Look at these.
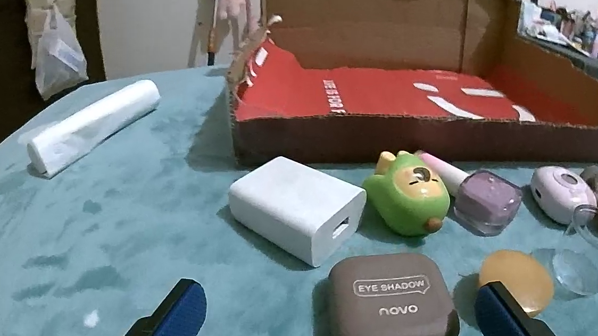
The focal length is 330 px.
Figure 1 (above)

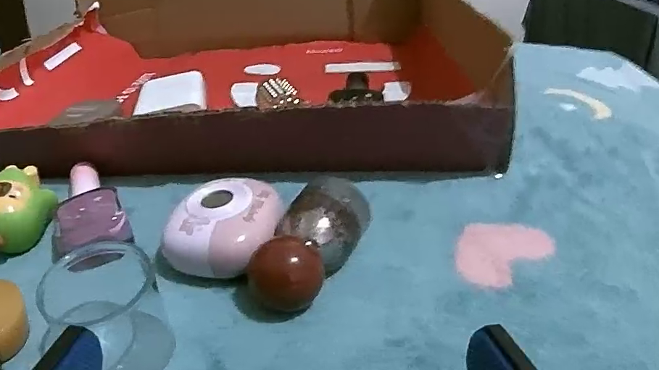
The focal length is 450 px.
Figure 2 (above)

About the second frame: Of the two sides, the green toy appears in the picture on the left.
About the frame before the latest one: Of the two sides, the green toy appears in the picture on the right.
